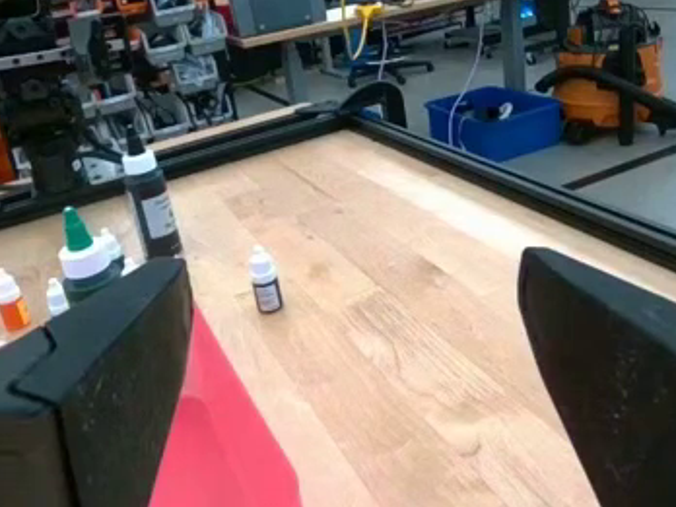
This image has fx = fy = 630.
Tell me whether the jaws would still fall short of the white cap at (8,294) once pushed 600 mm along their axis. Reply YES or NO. NO
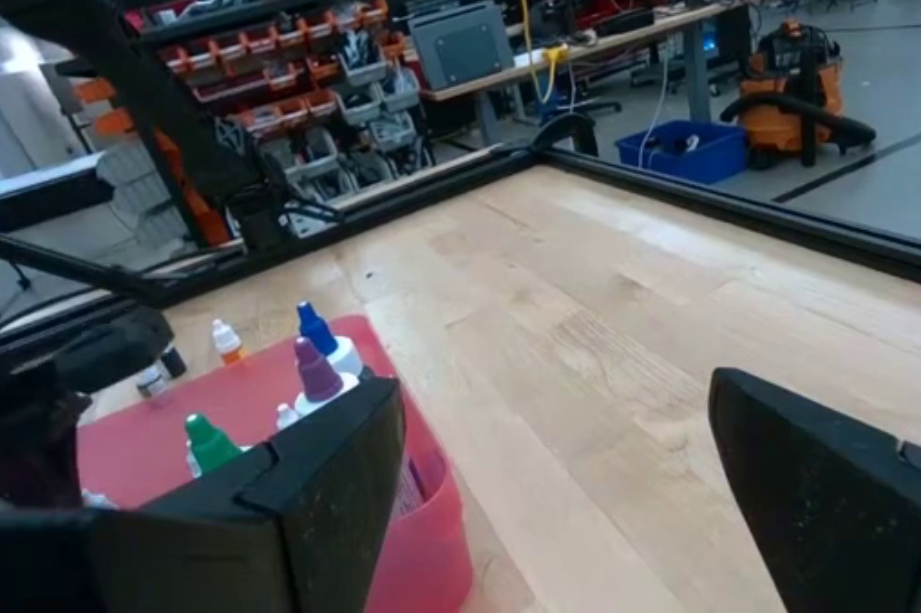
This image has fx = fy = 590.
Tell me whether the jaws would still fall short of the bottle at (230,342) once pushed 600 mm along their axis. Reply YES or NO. NO
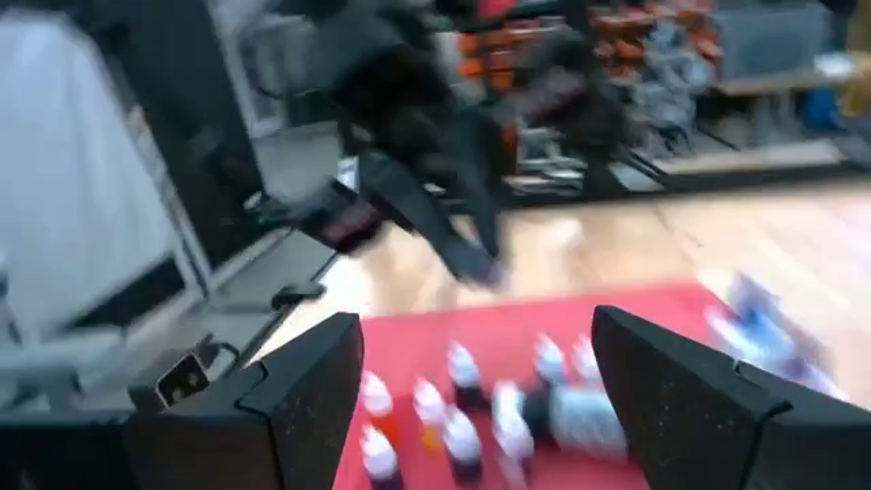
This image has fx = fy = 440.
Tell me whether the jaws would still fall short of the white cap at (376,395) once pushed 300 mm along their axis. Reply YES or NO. NO
